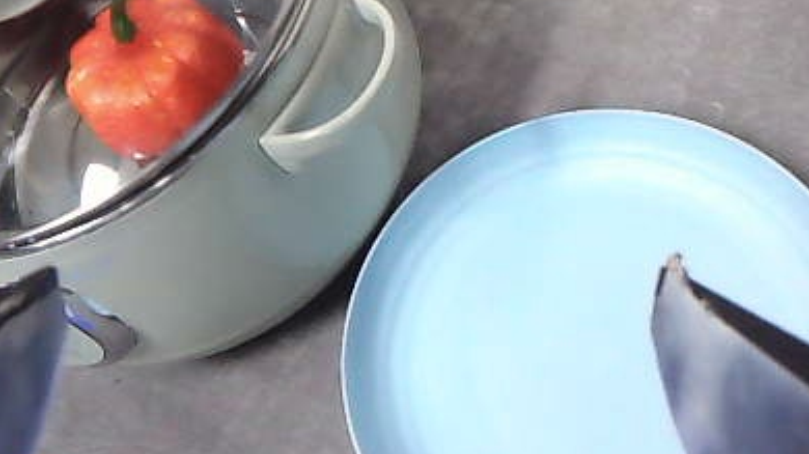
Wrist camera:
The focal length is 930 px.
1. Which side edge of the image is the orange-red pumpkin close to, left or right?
left
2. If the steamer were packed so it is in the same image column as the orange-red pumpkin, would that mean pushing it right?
no
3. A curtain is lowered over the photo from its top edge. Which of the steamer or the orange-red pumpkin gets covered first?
the orange-red pumpkin
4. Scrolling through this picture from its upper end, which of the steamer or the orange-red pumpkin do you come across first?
the orange-red pumpkin
